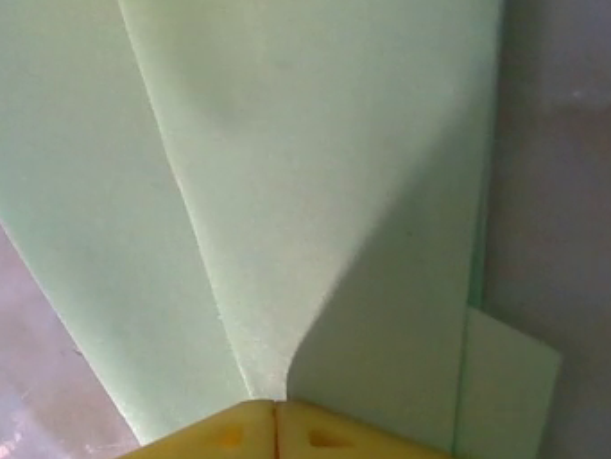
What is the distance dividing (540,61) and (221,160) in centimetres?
4.1

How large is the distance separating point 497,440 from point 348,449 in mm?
16

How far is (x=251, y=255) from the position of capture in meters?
0.089

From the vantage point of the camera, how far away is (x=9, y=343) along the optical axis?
0.444 ft

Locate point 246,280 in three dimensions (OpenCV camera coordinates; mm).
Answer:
(-8, 6, 91)

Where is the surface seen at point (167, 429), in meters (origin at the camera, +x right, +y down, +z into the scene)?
(-0.022, 0.032, 0.114)

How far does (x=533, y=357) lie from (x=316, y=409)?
0.028 m

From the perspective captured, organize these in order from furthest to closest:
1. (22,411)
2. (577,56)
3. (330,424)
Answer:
(22,411)
(330,424)
(577,56)

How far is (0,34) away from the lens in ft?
0.346

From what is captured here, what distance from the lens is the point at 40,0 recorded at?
9.7 centimetres

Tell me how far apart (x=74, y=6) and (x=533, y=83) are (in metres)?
0.063

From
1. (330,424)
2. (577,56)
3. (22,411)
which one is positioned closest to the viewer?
(577,56)

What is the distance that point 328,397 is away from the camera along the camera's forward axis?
0.294 feet

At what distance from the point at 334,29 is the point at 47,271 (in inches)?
2.85

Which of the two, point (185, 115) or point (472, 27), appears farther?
point (185, 115)

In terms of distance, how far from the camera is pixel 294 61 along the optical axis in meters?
0.076

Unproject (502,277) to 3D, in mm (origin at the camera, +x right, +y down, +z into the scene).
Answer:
(19, 5, 72)

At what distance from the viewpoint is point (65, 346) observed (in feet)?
0.406

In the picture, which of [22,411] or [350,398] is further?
[22,411]

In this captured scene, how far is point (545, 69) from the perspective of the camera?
0.204ft

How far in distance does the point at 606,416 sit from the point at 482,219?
22 millimetres

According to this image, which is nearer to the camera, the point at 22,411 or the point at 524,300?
the point at 524,300

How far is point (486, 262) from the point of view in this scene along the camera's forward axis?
0.072 meters
